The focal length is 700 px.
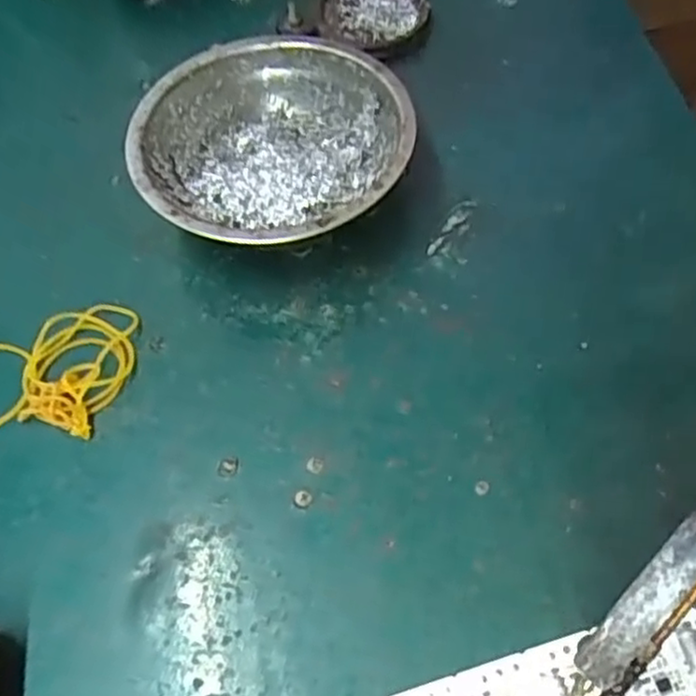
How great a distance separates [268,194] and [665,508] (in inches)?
8.70

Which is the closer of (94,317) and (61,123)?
(94,317)

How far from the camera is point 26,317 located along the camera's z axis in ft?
1.10

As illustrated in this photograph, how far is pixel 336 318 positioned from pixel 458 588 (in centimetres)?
13.1

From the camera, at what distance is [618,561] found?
250 millimetres

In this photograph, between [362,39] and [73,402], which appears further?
[362,39]

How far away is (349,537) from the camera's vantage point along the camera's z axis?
0.27m

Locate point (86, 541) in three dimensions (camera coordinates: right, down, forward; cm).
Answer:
(-10.0, 7.5, 27.3)

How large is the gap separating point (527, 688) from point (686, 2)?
2.403 feet

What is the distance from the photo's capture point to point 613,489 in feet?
0.88

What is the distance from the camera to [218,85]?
35.7 cm

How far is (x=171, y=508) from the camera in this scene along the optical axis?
0.913ft

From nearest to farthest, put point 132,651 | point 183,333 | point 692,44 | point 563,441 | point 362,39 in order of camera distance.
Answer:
point 132,651 → point 563,441 → point 183,333 → point 362,39 → point 692,44

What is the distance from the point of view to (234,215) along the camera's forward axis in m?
0.33

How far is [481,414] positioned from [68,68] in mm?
315

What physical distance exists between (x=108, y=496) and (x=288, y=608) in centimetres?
8.7

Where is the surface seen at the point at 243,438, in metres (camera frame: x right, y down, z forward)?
(-0.042, 0.038, 0.291)

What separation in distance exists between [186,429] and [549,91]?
0.863 feet

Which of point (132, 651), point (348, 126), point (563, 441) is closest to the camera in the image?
point (132, 651)

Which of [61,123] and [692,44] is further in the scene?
[692,44]

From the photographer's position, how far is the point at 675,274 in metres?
0.31

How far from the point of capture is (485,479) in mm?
274

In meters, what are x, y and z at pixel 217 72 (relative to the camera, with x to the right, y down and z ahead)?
(-0.062, -0.134, 0.355)
